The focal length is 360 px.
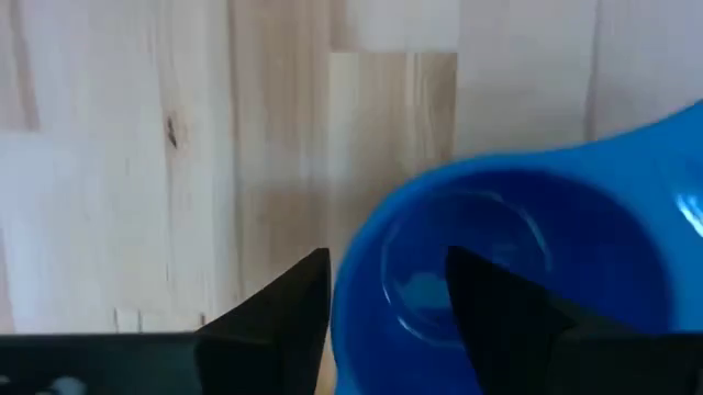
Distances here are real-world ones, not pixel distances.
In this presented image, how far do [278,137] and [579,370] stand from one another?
10.7 cm

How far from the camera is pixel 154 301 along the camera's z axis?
0.139m

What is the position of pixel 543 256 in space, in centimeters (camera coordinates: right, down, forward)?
(6.4, 1.9, 12.0)

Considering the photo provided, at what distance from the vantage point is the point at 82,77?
0.130 meters

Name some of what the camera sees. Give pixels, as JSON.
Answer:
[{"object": "blue measuring cup", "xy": [516, 263]}]

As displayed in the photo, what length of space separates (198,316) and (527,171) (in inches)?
5.01

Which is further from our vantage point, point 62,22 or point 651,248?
point 62,22

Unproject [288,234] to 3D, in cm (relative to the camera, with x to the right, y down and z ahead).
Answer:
(-2.4, 1.2, 13.1)

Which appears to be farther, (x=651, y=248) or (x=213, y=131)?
(x=213, y=131)

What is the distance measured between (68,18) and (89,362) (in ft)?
0.476

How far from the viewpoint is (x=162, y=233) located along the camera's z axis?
13.5 cm

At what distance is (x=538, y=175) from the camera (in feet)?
0.273

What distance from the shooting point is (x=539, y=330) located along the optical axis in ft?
0.200

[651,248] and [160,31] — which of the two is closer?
[651,248]

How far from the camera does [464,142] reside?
0.122 m

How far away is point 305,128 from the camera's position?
0.413ft

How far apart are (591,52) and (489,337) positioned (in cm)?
9.9

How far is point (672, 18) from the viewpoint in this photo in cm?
11.2
